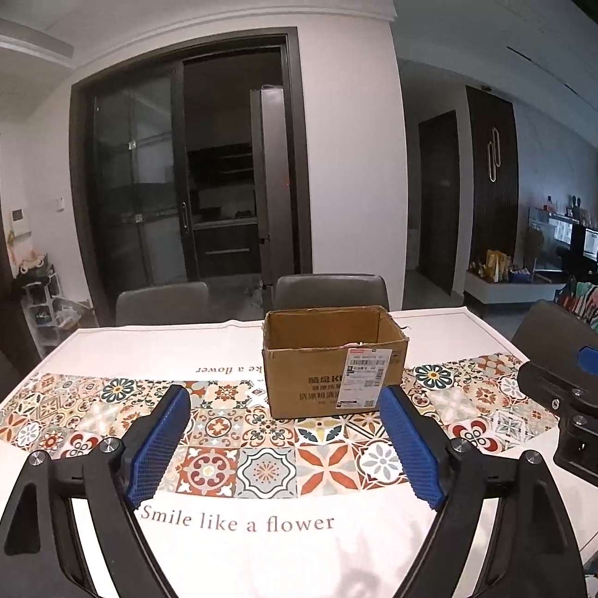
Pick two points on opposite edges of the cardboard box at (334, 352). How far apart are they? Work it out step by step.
Physical span: about 20.4 cm
Edge pixels: (332, 307), (339, 414)
Apparent span = sqrt((339 - 332)^2 + (414 - 307)^2) = 107 px
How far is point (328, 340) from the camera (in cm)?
57.2
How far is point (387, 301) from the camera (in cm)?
86.6
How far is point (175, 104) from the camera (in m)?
1.281
